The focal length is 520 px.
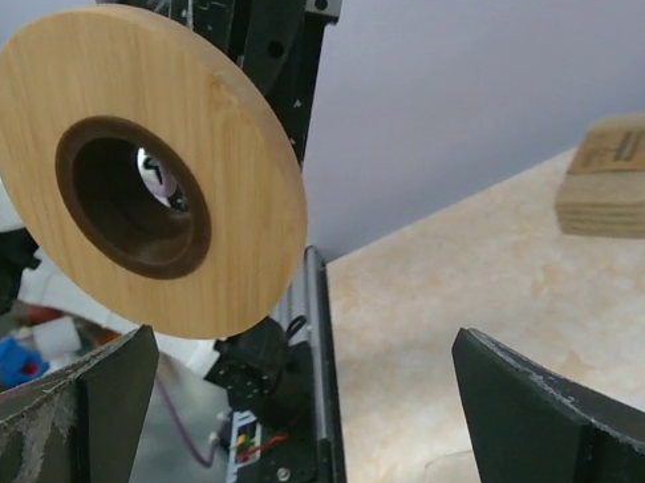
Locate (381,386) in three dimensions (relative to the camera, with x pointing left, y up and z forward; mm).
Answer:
(-66, -163, 577)

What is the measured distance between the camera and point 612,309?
0.505 metres

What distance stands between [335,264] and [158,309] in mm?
599

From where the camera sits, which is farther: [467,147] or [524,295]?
[467,147]

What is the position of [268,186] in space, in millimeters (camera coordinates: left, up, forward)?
(16, 16, 154)

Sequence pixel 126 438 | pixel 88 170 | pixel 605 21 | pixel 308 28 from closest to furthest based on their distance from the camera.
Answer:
pixel 126 438 < pixel 88 170 < pixel 308 28 < pixel 605 21

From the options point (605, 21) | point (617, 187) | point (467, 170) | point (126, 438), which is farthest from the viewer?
point (467, 170)

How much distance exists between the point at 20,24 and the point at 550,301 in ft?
2.312

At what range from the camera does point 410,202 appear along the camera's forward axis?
32.36 inches

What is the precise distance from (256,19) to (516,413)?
189 millimetres

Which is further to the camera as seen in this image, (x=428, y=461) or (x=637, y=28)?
(x=637, y=28)

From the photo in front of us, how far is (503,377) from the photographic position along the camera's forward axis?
0.112m

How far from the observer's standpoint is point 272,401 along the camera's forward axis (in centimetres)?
55.5

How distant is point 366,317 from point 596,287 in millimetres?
269

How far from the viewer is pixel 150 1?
0.311 m

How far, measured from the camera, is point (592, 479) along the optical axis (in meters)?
0.077

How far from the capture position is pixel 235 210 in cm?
16.3

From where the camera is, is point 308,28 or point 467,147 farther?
point 467,147

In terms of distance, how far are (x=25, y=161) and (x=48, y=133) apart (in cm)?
1.9

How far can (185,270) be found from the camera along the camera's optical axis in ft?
0.603

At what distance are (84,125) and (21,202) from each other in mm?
53

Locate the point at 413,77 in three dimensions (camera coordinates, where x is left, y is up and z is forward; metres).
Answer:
(-0.122, 0.220, 0.713)

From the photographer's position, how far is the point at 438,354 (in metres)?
0.570
